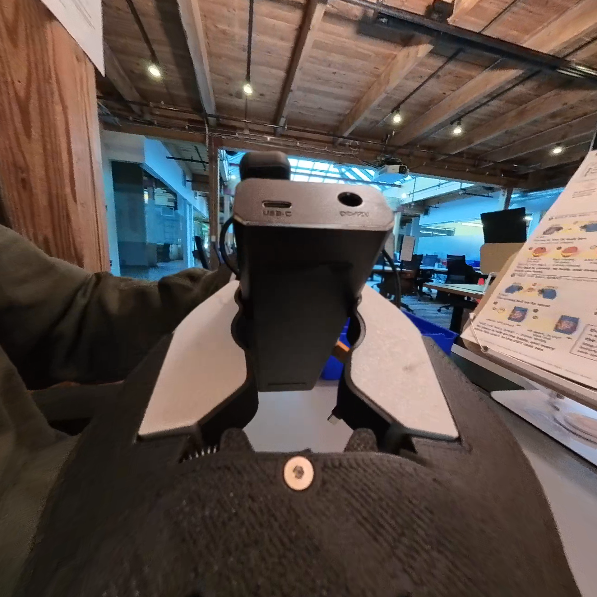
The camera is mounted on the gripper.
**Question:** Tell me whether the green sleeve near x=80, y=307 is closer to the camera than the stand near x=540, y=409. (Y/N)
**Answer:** Y

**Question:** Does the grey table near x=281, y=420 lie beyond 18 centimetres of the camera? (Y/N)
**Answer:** Y

